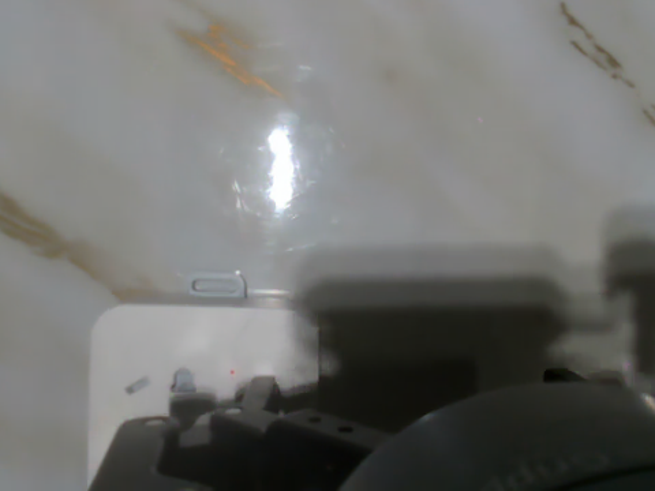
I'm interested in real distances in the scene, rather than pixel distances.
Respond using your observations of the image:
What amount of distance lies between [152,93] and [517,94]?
0.437 feet

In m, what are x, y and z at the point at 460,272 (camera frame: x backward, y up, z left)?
(-0.230, -0.010, -0.049)

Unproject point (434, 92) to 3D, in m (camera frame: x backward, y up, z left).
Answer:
(-0.228, 0.056, -0.039)

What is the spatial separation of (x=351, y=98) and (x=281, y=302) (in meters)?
0.079

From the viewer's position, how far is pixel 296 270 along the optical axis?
226mm

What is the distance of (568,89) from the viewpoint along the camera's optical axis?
0.231 m

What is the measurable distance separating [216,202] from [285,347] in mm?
58

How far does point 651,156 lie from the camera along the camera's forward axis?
23.3 centimetres

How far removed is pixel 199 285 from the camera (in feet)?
0.735

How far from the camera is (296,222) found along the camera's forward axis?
0.226 m

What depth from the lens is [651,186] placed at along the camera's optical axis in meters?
0.233

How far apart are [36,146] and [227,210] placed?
0.236 feet

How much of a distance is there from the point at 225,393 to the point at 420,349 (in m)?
0.073

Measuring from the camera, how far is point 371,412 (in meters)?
0.229

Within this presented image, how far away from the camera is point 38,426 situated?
0.729 feet

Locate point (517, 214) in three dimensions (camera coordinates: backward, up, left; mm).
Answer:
(-231, 11, -70)

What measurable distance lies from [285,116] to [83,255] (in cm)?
8.9

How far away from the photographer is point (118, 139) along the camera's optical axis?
0.724 ft
